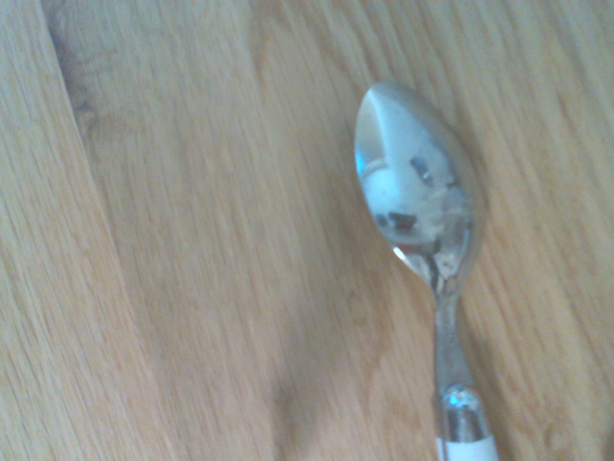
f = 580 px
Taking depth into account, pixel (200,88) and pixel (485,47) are 7.4 cm apart.
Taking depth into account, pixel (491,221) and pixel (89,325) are 10.9 cm apart.
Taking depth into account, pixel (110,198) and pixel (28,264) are 2.9 cm apart.
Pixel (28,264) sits 15.7 cm from the camera.
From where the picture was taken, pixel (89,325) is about 15.6 cm away.
